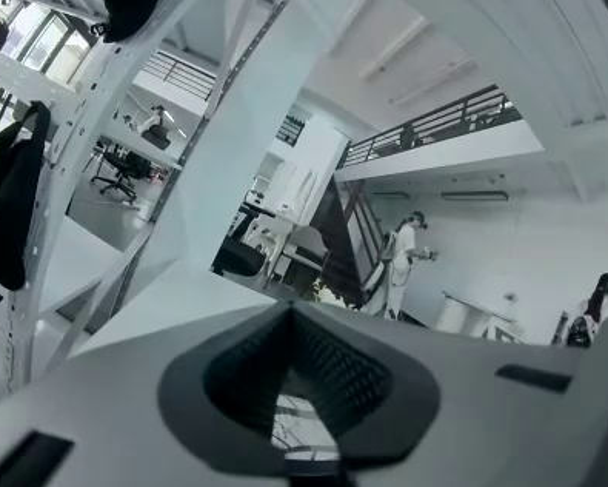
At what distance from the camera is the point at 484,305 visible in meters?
2.87

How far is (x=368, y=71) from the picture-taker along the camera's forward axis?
4.72 m

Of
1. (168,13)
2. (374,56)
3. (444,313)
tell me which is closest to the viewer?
(168,13)

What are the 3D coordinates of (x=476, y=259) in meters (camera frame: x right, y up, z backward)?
(2.600, -0.353, -3.189)

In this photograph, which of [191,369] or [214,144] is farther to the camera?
[214,144]

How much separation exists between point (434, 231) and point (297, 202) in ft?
8.61

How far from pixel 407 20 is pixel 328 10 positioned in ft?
17.59

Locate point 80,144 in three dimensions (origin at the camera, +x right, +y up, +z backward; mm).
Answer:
(-284, 110, -199)

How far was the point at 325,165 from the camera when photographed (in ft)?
9.36

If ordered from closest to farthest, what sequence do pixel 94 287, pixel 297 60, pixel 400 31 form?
pixel 94 287
pixel 297 60
pixel 400 31

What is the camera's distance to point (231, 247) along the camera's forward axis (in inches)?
47.67

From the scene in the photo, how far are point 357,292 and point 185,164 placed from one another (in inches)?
130.09

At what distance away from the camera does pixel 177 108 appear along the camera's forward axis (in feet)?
13.95

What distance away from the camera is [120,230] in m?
1.89

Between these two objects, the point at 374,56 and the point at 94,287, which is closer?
the point at 94,287

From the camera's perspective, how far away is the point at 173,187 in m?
0.64

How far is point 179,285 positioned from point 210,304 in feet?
0.28

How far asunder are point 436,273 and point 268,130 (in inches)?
155.96

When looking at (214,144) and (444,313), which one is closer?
(214,144)

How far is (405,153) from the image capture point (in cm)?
383.4

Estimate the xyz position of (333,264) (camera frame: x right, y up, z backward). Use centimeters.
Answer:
(45.5, -33.0, -368.7)

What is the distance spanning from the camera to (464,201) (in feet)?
11.84

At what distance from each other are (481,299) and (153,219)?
151.57 inches
